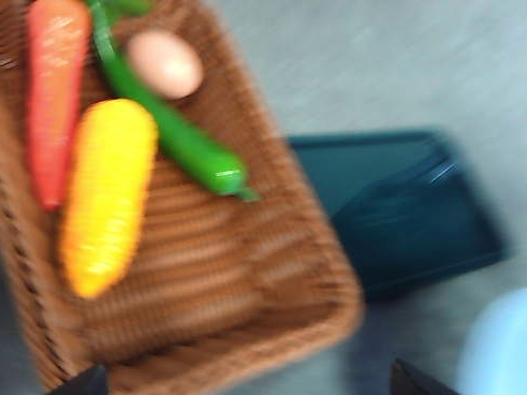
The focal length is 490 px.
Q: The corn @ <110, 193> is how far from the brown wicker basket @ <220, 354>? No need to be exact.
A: Approximately 11 cm
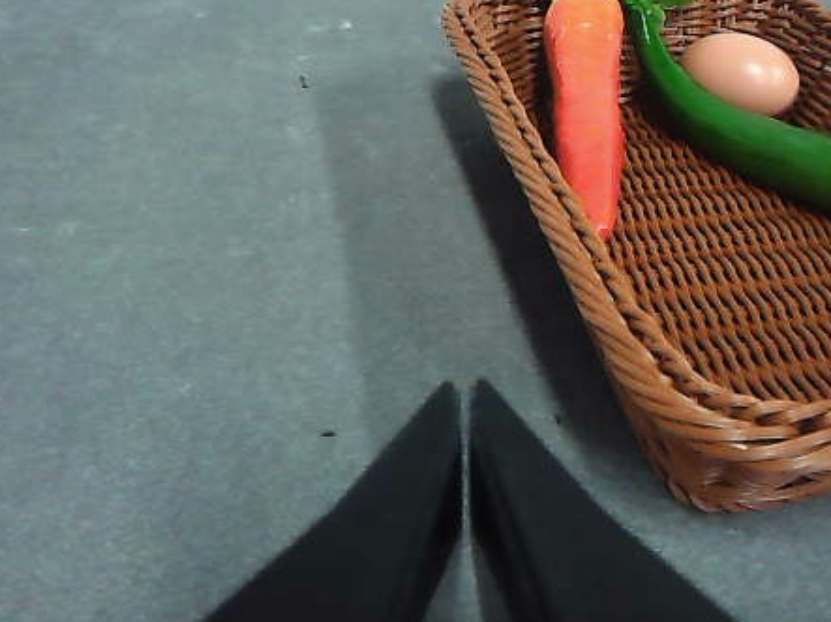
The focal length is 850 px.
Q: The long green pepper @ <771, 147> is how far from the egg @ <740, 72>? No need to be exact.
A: Approximately 6 cm
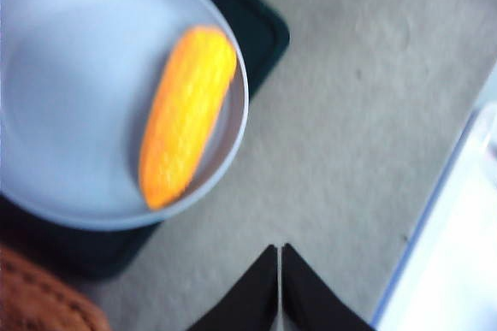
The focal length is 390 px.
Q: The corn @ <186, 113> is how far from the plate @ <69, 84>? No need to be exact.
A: Approximately 10 cm
